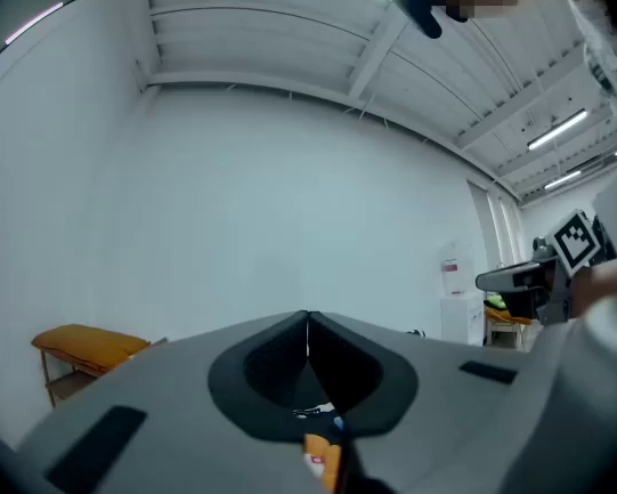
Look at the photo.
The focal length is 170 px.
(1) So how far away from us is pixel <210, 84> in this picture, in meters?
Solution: 1.071 m
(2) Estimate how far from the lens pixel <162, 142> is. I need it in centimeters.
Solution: 88.8 cm
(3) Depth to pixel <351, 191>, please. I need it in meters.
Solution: 1.271 m
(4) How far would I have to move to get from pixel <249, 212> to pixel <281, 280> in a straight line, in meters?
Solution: 0.454 m
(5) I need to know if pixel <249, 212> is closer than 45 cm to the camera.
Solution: no
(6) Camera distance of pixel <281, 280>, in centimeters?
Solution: 100.4 cm
